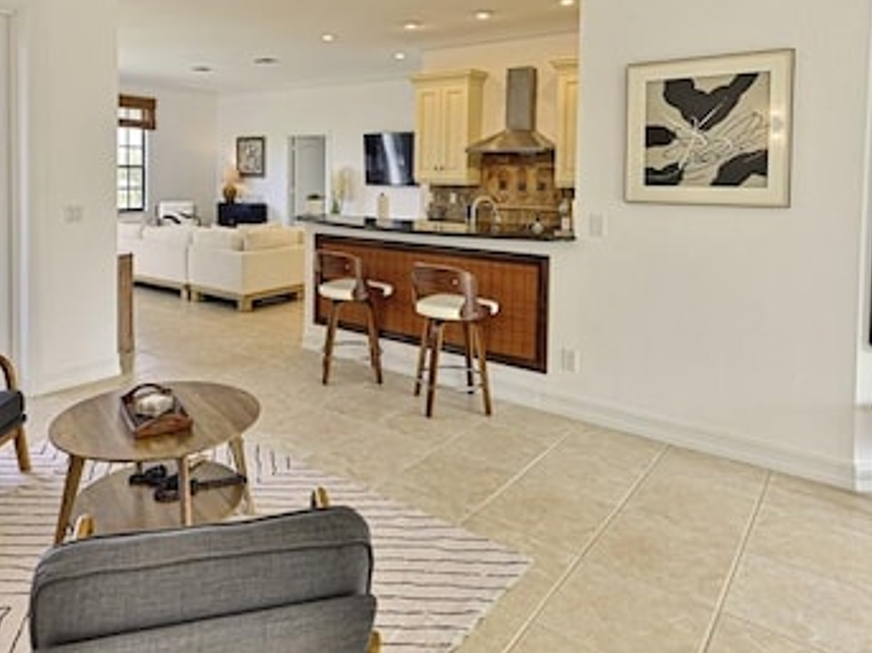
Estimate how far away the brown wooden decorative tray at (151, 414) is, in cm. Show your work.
Edges: (121, 413), (189, 414)
Physical size ≈ 23.9 cm
Size in pixels = √((189 − 121)² + (414 − 413)²) = 68 px
Focal length ≈ 720 px
Distance from the camera = focal length × physical size ÷ size in pixels = 720 × 23.9 ÷ 68 = 253.1 cm
